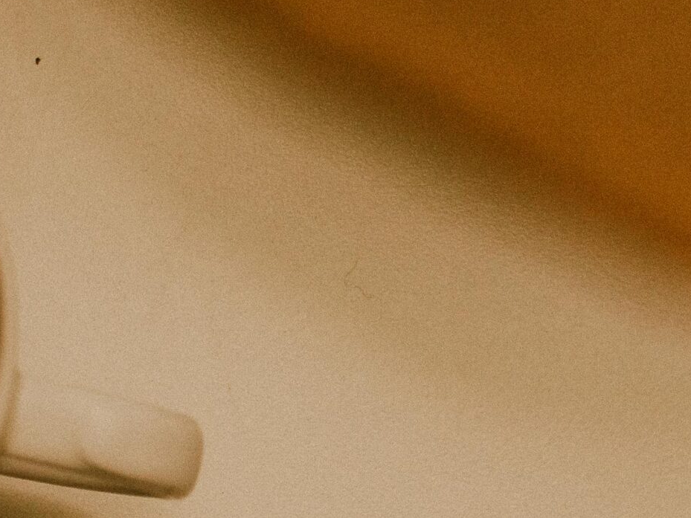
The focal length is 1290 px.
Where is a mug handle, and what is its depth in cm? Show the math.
Pixel: (100, 442)
Opposite edges: (8, 429), (202, 459)
Size in pixels = √((202 − 8)² + (459 − 429)²) = 196 px
True size ≈ 2.7 cm
Depth = focal length × true size ÷ size in pixels = 1290 × 2.7 ÷ 196 = 17.8 cm
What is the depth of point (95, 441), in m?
0.179
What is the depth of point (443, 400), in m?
0.241
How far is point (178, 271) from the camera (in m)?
0.240
